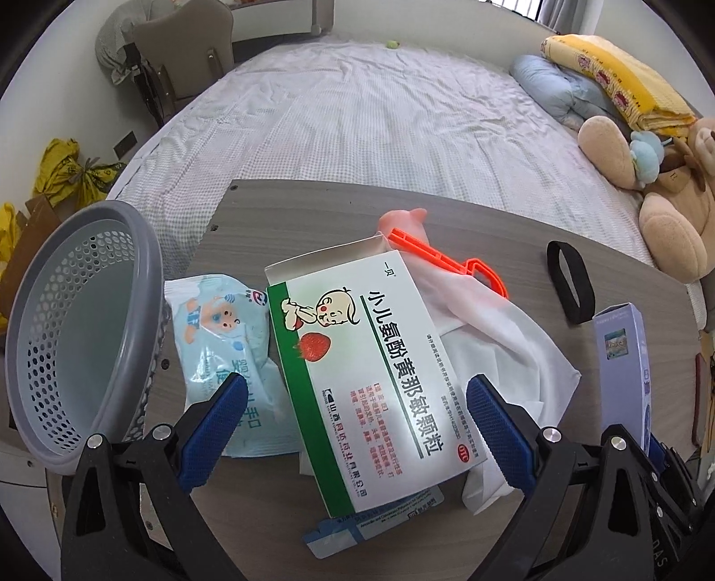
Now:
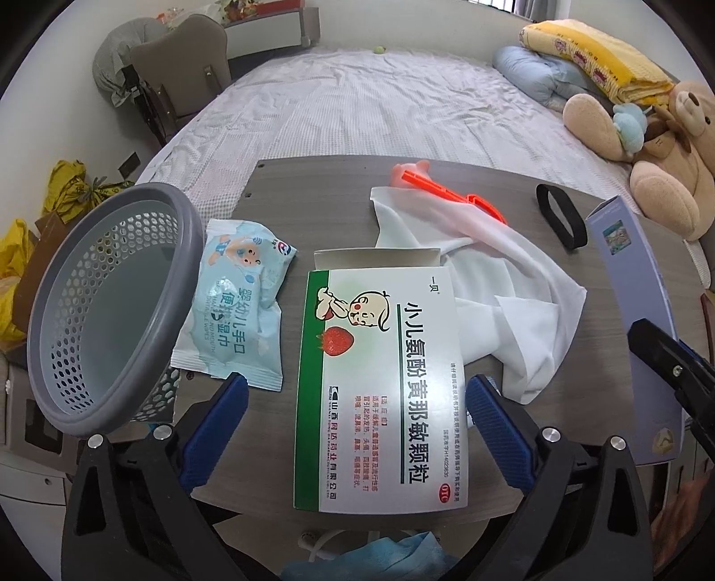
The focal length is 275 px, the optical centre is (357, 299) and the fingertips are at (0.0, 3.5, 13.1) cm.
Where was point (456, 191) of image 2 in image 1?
[453, 257]
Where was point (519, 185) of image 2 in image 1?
[529, 235]
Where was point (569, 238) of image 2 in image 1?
[575, 308]
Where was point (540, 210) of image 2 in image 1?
[547, 270]
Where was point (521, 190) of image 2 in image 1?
[530, 242]
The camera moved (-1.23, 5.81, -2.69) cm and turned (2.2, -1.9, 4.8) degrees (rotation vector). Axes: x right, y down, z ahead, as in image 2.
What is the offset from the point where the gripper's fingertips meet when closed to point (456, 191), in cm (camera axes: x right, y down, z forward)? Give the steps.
Match in image 1: (453, 257)
Lens distortion: too large to triangulate
Estimated depth ≈ 23.0 cm
Right of the camera ≈ 9.1 cm
Down from the camera ≈ -10.0 cm
Offset = (right, down, depth) - fingertips = (9.1, -10.0, 23.0) - (0.0, 3.5, 13.1) = (9.1, -13.5, 9.9) cm
Would the fingertips close on that exact spot? no
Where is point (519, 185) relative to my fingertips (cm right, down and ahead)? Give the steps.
Match in image 1: (529, 235)
Lens distortion: too large to triangulate
Estimated depth ≈ 24.2 cm
Right of the camera ≈ 17.6 cm
Down from the camera ≈ -12.4 cm
Offset = (right, down, depth) - fingertips = (17.6, -12.4, 24.2) - (0.0, 3.5, 13.1) = (17.6, -15.9, 11.1) cm
Would the fingertips close on that exact spot? no
